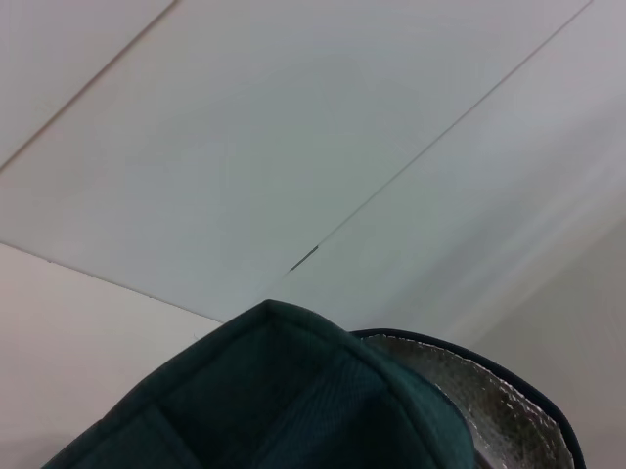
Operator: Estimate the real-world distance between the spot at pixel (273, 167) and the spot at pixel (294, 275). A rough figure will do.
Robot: The distance from the spot at pixel (273, 167) to the spot at pixel (294, 275) is 0.21 m.
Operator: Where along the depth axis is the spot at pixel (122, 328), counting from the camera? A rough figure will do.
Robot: Relative to the camera, the spot at pixel (122, 328) sits at a depth of 0.50 m.
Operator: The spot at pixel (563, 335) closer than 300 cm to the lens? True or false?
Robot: True.
